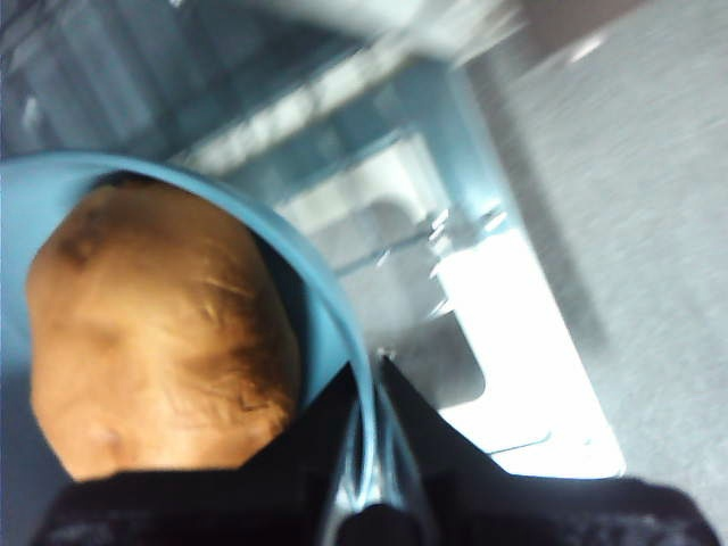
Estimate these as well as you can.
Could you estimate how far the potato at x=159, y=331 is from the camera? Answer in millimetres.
114 millimetres.

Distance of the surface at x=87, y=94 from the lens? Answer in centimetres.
24.7 centimetres.

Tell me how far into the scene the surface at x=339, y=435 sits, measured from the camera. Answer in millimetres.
91 millimetres.

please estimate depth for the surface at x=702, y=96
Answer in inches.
7.5 inches.

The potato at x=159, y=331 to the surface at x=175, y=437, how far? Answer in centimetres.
2.3 centimetres.

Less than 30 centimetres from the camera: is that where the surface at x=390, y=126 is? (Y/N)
Y.

